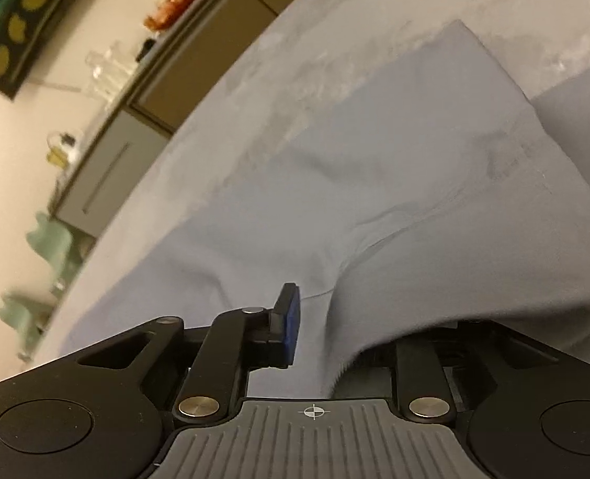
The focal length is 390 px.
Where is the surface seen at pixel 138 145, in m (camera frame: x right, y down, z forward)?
(-0.615, -0.356, 1.406)

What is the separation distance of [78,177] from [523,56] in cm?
160.7

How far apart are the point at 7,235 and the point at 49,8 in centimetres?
129.7

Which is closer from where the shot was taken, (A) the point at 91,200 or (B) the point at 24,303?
(A) the point at 91,200

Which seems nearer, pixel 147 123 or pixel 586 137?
pixel 586 137

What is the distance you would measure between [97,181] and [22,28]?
743 millimetres

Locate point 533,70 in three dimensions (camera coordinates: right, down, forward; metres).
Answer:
(0.152, -0.106, 0.198)

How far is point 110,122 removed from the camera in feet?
4.290

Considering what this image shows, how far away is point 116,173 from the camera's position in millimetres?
1464

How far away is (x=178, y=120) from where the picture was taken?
4.457ft

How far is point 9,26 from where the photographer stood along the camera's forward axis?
1080 millimetres

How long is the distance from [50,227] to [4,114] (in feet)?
2.074

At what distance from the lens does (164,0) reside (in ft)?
4.041

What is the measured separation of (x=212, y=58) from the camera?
48.77 inches

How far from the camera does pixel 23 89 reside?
1349 mm

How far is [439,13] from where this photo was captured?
278mm

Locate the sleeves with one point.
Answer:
(494, 190)
